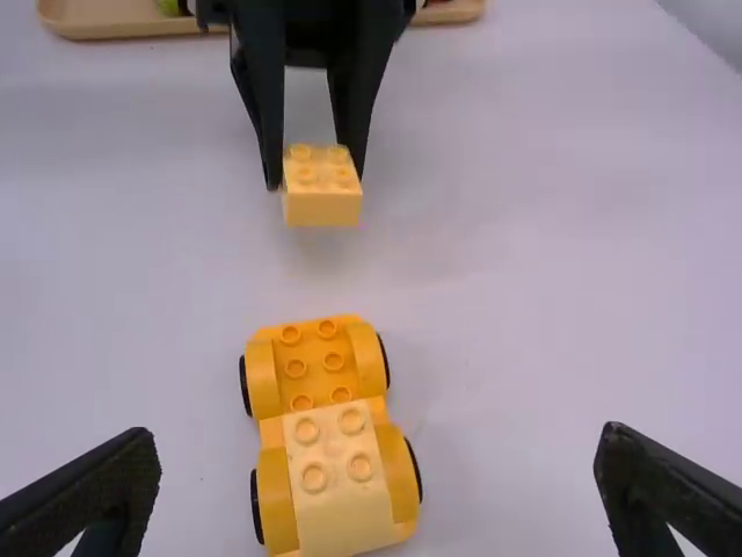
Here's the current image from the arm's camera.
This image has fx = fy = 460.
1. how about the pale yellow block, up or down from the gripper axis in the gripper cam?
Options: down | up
up
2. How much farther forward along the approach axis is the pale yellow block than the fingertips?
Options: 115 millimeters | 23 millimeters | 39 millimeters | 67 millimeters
115 millimeters
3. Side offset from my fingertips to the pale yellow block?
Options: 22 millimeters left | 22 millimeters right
22 millimeters left
